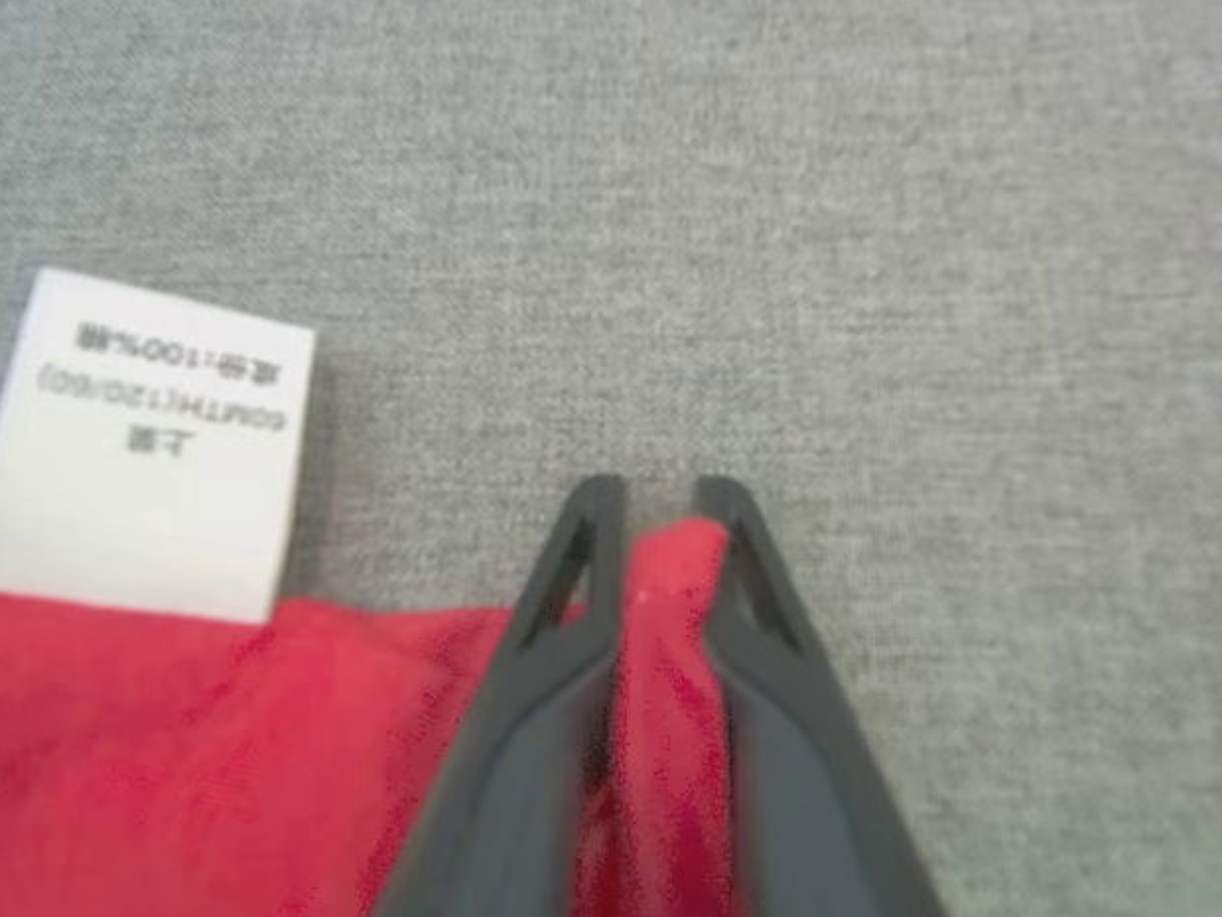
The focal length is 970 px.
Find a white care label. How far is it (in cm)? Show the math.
Location: (158, 385)
Edges: (115, 606), (176, 299)
Size in the image = sqrt((176 - 115)**2 + (606 - 299)**2) = 313 px
True size ~ 2.9 cm
Distance from the camera = focal length * true size / size in the image = 970 * 2.9 / 313 = 9.0 cm
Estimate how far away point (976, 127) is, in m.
0.120
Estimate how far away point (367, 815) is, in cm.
8.4
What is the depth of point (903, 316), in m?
0.110
